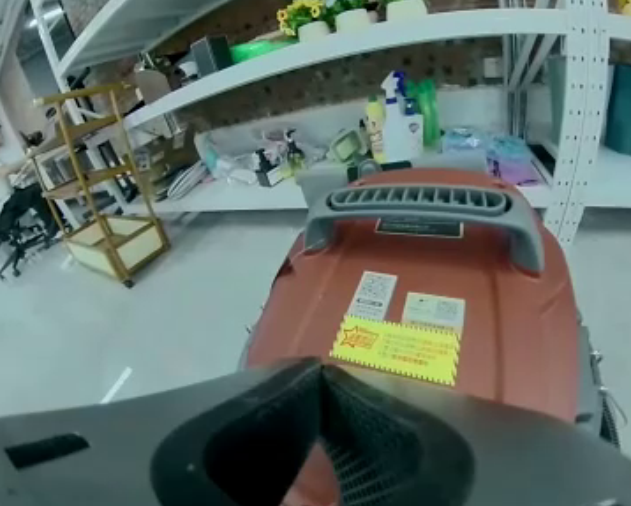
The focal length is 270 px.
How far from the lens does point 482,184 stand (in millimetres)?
191

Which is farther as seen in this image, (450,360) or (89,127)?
(89,127)

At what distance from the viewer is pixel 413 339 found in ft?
0.418

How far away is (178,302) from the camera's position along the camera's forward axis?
0.895 meters

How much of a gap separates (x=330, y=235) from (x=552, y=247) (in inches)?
5.87

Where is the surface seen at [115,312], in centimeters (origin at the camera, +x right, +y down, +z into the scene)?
(-80.5, 25.2, 93.1)

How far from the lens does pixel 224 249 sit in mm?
1077

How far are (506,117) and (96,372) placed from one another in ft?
6.022

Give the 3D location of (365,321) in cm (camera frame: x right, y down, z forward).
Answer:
(2.7, 3.8, 14.3)

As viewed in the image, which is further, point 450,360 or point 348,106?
point 348,106

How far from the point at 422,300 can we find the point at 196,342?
30.31 inches

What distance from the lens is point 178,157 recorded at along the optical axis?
52.15 inches

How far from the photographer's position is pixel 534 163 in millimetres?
765

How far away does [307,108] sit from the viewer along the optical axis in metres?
1.275

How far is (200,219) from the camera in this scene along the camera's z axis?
4.484ft

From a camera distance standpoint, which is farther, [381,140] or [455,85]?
[455,85]

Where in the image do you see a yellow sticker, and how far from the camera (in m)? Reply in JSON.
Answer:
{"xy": [395, 349], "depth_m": 0.126}

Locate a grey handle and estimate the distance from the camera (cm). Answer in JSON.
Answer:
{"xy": [425, 207], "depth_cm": 13.1}

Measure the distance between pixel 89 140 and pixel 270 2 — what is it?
3.808ft
